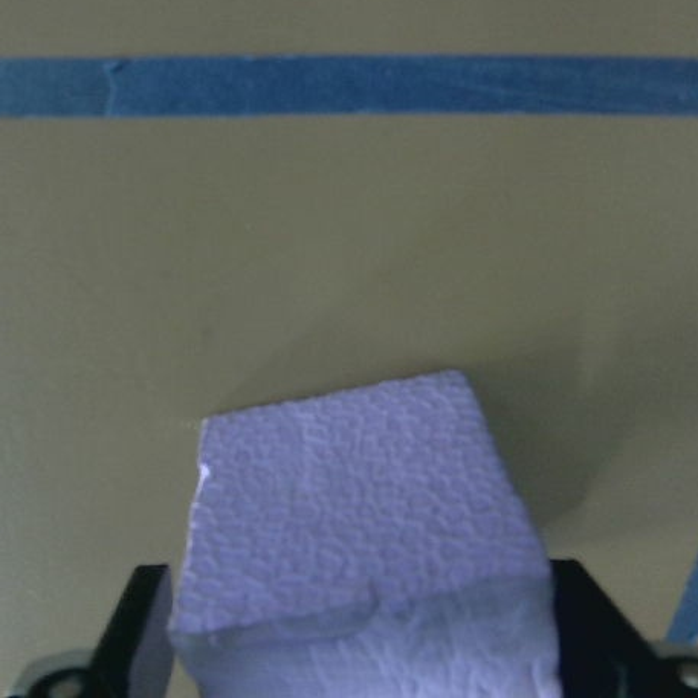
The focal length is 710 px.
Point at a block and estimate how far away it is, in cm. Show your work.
Location: (361, 530)
Opposite edges: (188, 534), (536, 534)
Size in the image = 536 - 188 = 348 px
Actual size ≈ 6.3 cm
Depth = focal length * actual size / size in the image = 710 * 6.3 / 348 = 12.9 cm
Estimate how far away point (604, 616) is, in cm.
12.4
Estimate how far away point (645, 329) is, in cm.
15.1
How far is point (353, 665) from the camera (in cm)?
12.0
